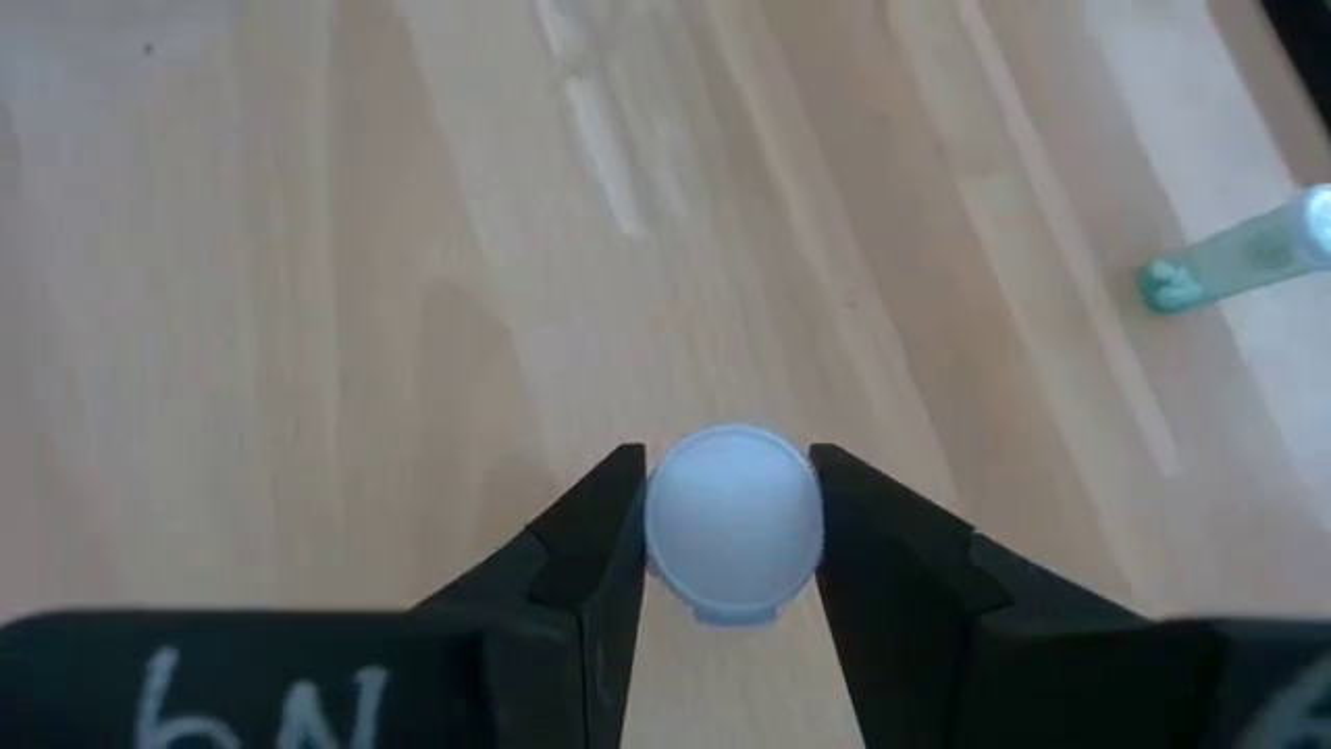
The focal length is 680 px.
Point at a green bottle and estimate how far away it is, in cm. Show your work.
Position in the image: (1273, 248)
Opposite edges: (1230, 229), (1256, 286)
Apparent span = √((1256 − 1230)² + (286 − 229)²) = 63 px
Actual span ≈ 2.2 cm
Distance = focal length × actual span / apparent span = 680 × 2.2 / 63 = 23.7 cm
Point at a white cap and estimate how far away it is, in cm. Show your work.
Position in the image: (733, 485)
Opposite edges: (734, 425), (734, 625)
Apparent span = 625 − 425 = 200 px
Actual span ≈ 2.8 cm
Distance = focal length × actual span / apparent span = 680 × 2.8 / 200 = 9.5 cm
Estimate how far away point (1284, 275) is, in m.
0.222
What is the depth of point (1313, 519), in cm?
25.1
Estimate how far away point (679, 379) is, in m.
0.175
